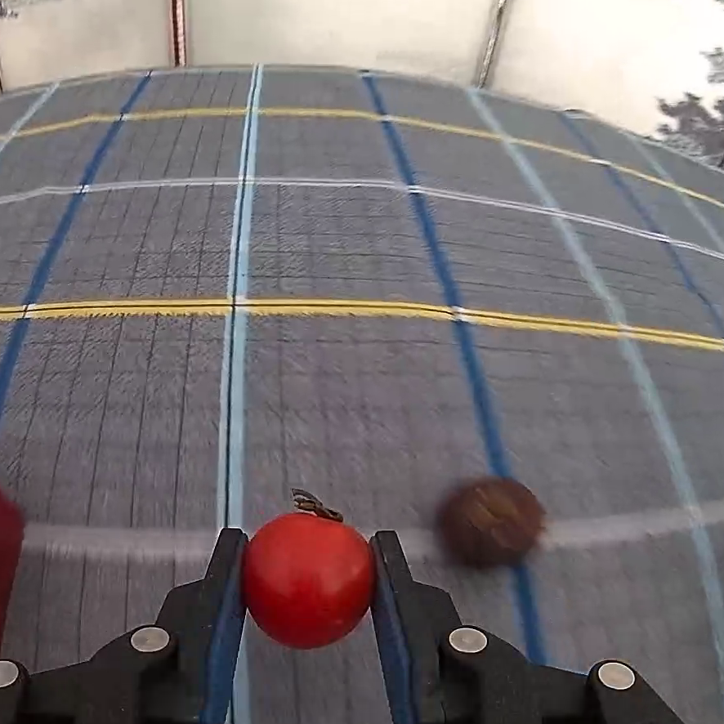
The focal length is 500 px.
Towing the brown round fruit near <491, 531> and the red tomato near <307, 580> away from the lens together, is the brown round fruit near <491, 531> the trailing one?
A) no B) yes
A) no
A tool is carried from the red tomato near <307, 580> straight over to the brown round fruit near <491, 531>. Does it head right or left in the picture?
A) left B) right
B) right
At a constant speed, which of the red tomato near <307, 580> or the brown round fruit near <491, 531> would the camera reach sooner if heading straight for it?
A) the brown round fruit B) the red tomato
B) the red tomato
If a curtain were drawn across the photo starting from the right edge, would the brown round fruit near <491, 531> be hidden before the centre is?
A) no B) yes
B) yes
